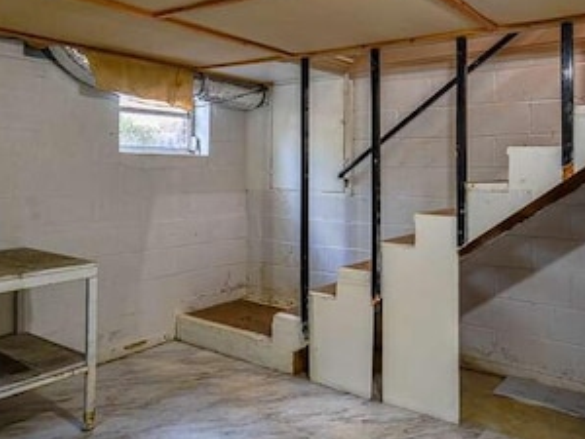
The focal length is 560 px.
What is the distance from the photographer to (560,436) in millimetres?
3256

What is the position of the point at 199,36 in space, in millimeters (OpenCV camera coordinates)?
(-521, -1020, 2984)

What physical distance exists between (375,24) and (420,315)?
5.19 ft

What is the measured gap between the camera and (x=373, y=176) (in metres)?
3.51

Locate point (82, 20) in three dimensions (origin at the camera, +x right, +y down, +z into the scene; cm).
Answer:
(-106, -100, 261)

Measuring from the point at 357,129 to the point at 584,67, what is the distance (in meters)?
1.48

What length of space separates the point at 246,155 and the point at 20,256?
2415 mm

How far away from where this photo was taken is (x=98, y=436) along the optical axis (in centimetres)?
278

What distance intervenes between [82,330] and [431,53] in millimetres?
3009

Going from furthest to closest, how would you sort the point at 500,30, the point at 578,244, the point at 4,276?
the point at 578,244 → the point at 500,30 → the point at 4,276

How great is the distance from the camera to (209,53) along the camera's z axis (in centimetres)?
347

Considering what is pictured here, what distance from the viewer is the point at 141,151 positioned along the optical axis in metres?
3.98

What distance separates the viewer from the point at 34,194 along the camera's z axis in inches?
125

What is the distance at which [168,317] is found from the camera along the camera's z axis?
4223 mm

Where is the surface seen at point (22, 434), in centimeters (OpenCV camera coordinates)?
(-136, 107, 272)

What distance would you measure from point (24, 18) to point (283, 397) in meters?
2.56

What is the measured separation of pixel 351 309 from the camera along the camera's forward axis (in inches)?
139

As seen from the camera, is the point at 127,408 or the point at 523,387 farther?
the point at 523,387

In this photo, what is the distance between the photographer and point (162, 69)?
371 cm

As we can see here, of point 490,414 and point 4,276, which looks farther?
point 490,414

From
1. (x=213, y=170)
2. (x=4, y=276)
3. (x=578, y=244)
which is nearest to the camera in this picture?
(x=4, y=276)

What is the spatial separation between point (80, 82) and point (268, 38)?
1.25 metres

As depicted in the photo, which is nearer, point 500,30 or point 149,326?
point 500,30
